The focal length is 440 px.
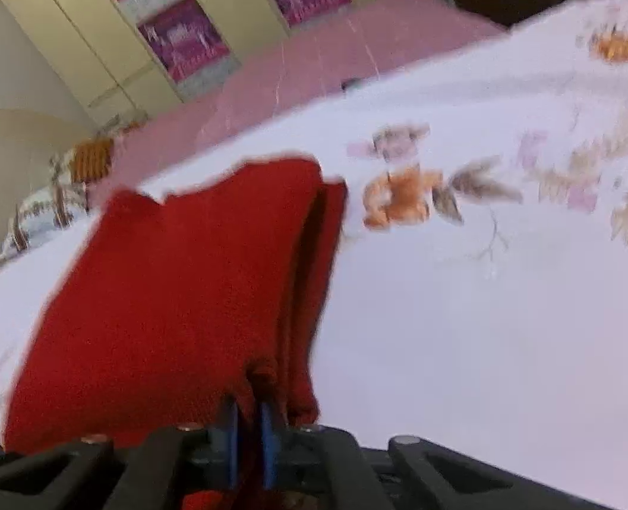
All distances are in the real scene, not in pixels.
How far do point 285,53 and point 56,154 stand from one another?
133.6cm

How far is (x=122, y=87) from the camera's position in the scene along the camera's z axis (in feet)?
8.049

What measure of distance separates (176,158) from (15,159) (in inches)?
39.50

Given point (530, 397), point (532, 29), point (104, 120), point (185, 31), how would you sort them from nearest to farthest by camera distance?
point (530, 397) < point (532, 29) < point (185, 31) < point (104, 120)

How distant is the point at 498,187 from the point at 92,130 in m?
2.834

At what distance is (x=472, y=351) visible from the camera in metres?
0.171

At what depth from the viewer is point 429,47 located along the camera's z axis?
1.062m

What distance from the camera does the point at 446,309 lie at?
0.192m

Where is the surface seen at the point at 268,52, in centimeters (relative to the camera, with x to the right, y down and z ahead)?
(-17.8, -93.1, 186.6)

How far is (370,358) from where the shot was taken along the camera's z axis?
19.2 centimetres

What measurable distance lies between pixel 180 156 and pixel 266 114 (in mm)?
442

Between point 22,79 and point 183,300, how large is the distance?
262.1 cm

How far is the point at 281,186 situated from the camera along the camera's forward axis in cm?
24.4

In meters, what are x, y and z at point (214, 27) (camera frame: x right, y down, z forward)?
(-0.531, -1.343, 2.296)

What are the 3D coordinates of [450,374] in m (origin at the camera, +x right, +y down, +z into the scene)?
(0.056, 0.046, 0.168)

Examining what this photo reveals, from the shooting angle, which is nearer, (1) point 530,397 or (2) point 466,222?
(1) point 530,397

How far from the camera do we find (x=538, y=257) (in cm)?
18.8

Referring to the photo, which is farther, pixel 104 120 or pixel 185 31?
pixel 104 120

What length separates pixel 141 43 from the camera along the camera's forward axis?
2296 millimetres

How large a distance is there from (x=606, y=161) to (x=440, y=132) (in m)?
0.120

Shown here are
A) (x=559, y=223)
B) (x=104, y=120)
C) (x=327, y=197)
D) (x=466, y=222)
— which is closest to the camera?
(x=559, y=223)

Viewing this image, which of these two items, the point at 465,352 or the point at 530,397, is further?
the point at 465,352

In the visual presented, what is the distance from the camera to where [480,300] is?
0.187 m
